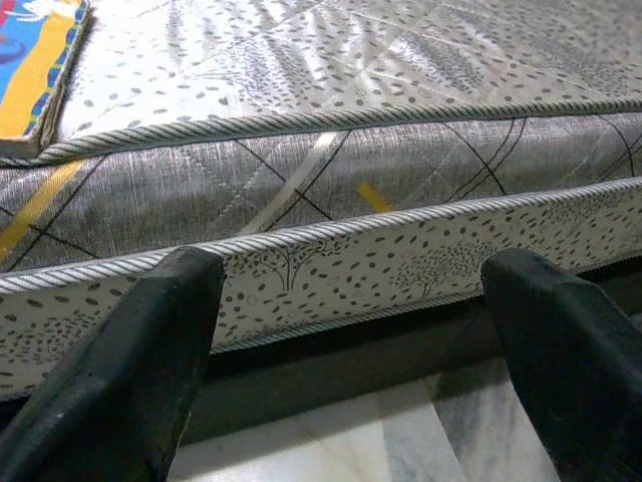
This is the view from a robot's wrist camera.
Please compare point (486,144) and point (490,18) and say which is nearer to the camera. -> point (486,144)
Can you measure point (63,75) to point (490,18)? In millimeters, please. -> ~404 millimeters
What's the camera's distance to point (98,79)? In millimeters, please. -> ~264 millimeters
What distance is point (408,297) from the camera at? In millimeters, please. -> ~388 millimeters
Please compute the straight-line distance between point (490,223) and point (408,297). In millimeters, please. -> ~104 millimeters
